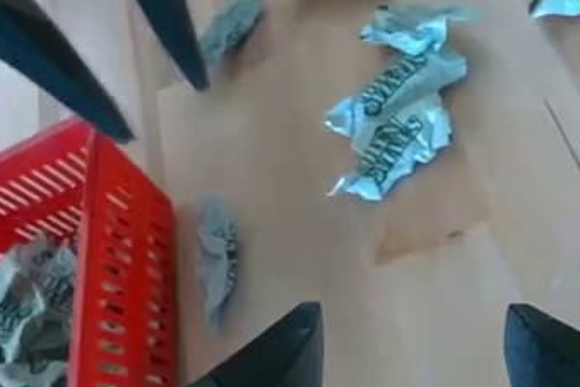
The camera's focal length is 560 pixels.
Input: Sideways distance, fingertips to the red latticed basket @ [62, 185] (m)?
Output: Left by 0.137 metres.
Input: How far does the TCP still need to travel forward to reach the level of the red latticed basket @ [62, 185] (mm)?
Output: Approximately 126 millimetres.
